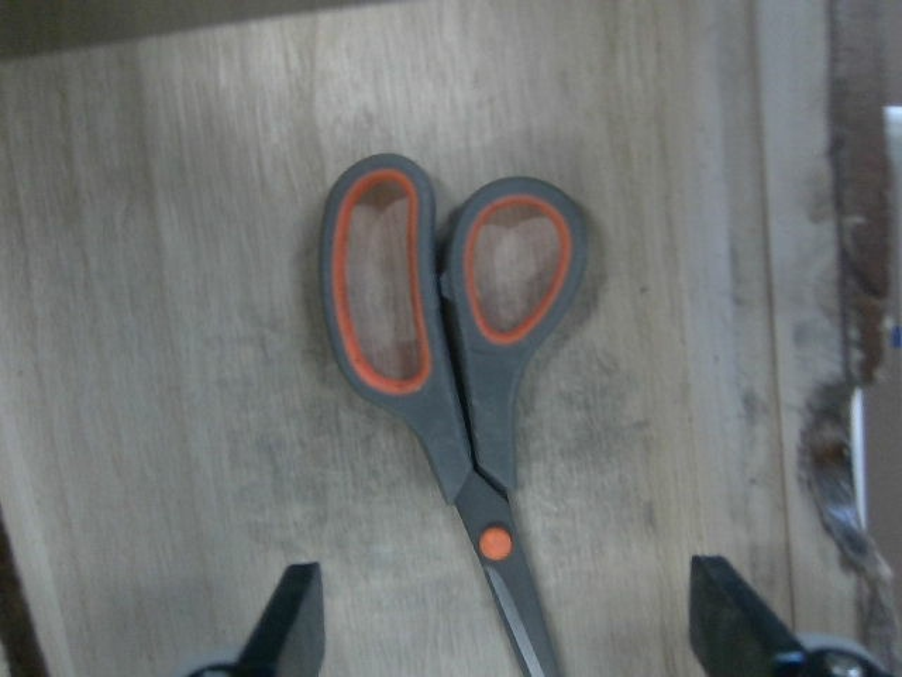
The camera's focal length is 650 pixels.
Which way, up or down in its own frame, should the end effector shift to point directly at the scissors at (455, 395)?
up

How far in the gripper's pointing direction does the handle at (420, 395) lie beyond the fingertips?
3.8 centimetres

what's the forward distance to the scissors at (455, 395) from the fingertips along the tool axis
4.0 centimetres

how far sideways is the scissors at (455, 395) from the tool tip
1.2 centimetres to the left

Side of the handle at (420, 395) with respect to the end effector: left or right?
left

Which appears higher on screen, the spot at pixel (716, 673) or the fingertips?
the fingertips

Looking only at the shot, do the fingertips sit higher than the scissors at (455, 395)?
no

